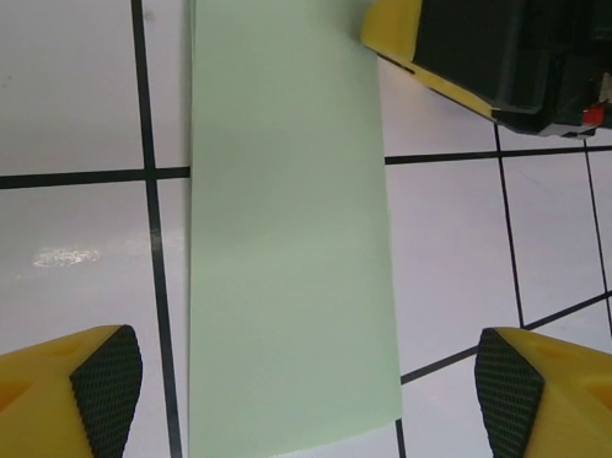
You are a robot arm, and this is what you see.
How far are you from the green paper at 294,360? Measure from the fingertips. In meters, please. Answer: approx. 0.104 m
